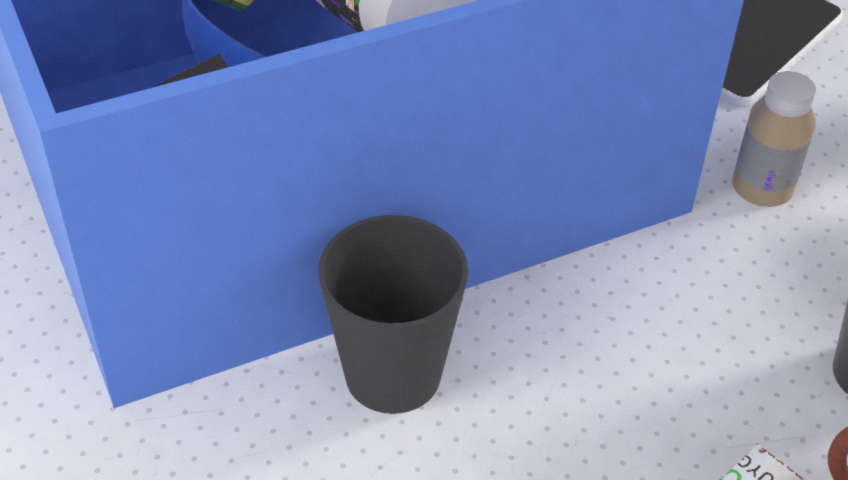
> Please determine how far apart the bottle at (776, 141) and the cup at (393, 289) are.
0.273 m
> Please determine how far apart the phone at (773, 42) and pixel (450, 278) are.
0.397 m
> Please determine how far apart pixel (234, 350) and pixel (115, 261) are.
0.119 m
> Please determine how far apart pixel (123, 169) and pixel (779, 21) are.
0.580 m
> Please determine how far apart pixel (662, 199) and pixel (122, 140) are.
0.380 m
